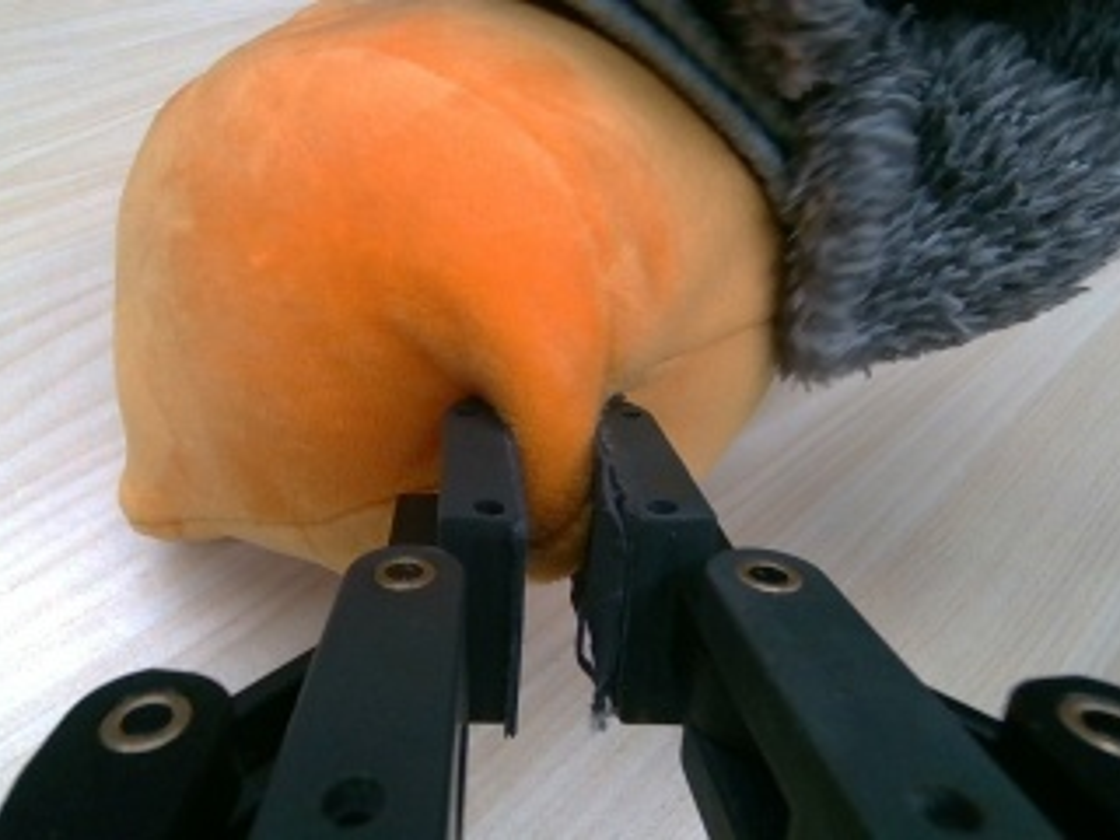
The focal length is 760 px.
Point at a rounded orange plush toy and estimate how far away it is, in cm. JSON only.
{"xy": [540, 208], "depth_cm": 8.4}
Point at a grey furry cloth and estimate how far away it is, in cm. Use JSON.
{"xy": [967, 131], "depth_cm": 10.6}
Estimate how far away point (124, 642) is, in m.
0.158
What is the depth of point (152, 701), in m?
0.060
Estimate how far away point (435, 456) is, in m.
0.101
